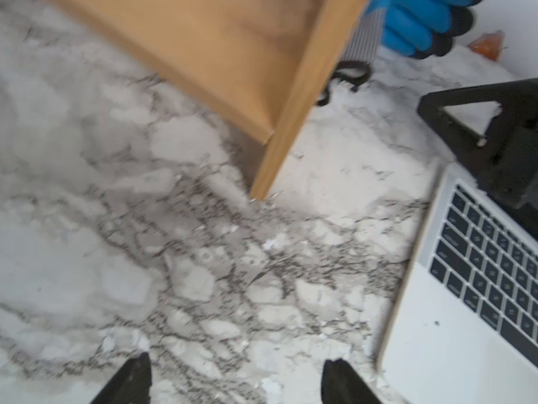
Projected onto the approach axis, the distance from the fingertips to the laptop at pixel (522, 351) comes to 11.8 cm.
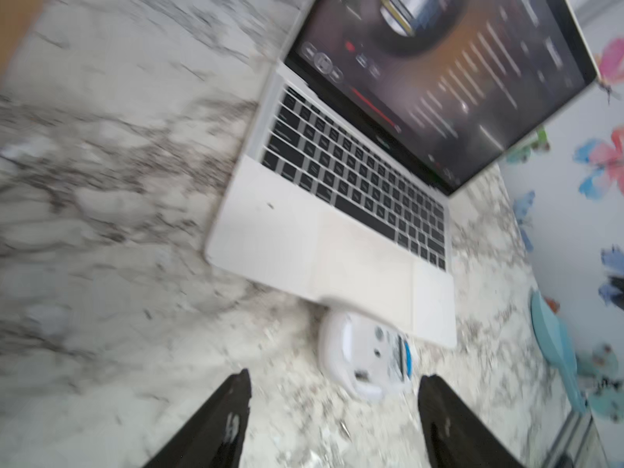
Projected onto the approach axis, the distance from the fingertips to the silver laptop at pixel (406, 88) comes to 25.9 cm.
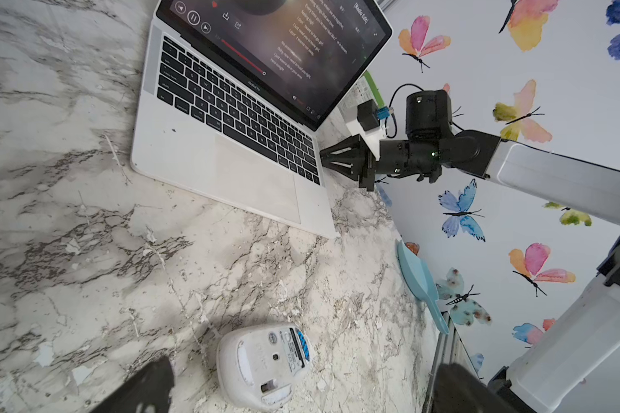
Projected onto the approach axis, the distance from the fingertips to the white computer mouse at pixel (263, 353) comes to 10.7 cm.
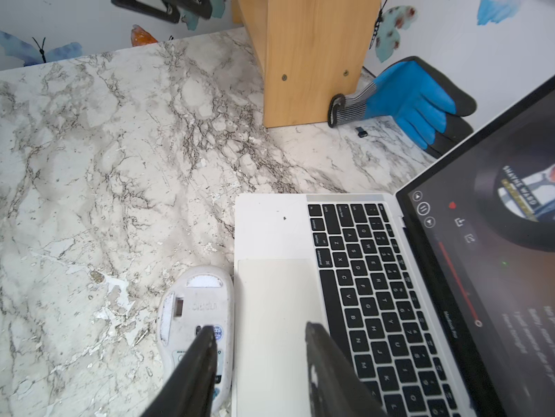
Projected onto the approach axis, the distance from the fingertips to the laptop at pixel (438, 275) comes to 13.1 cm.
